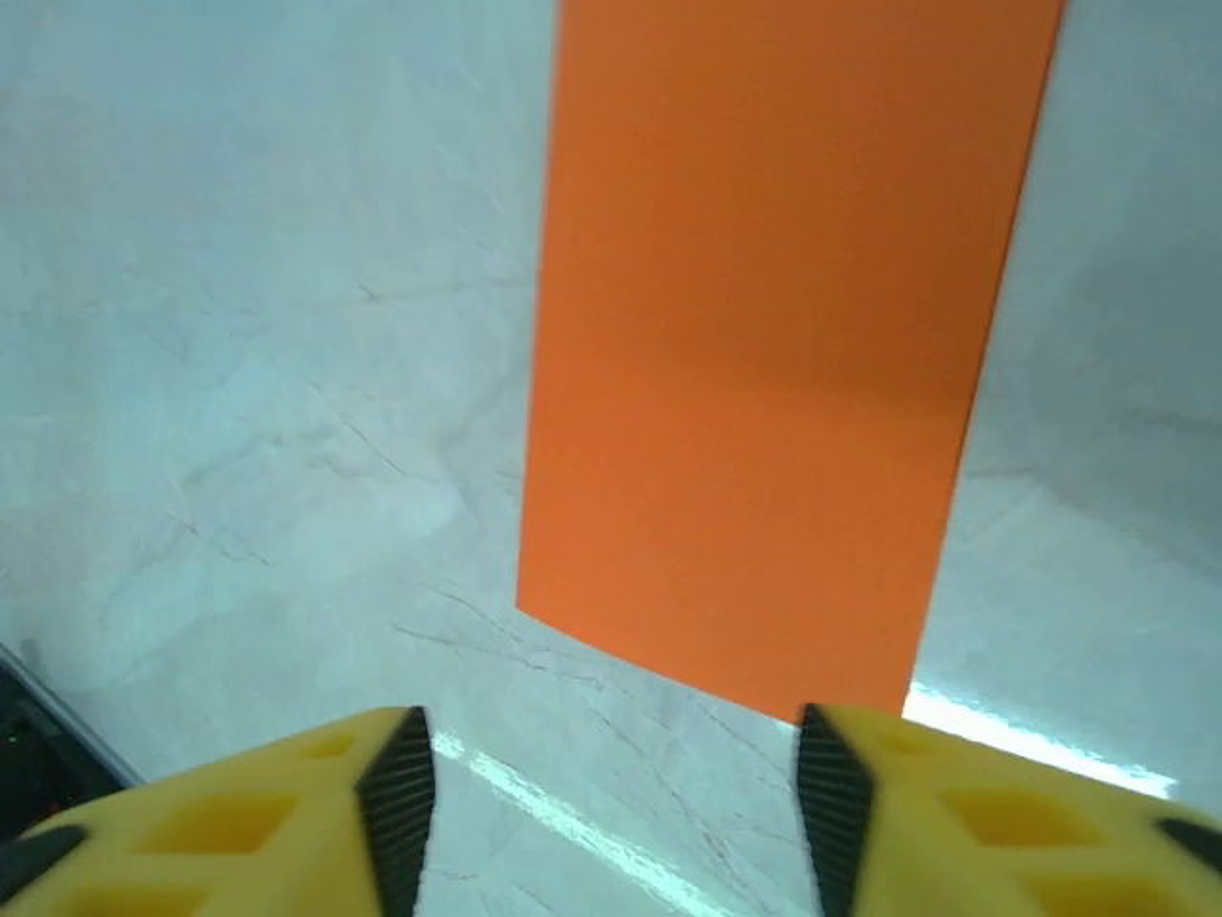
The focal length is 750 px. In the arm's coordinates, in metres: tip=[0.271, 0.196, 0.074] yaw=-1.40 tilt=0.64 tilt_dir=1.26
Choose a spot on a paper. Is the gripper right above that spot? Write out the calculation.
Paper: pixel (783, 344)
Going straight down, the gripper lands at: (808, 581)
Error right in the picture ≈ -0.006 m
Error up in the picture ≈ 0.047 m
Picture right, in the arm's axes = (cos(yaw), sin(yaw)) = (cos(-1.40), sin(-1.40)) = (0.170, -0.985)
Picture up, in the arm's axes = (-sin(yaw), cos(yaw)) = (0.985, 0.170)
Move = error right * picture right + error up * picture up = -0.006 * (0.170, -0.985) + 0.047 * (0.985, 0.170) = (0.045, 0.014) m
Goal = tip + move = (0.271, 0.196) + (0.045, 0.014) = (0.316, 0.210) m
Distance to move = sqrt(0.045^2 + 0.014^2) = 0.047 m
Lined up (within 0.02 m)? 0.047 >= 0.02, so no
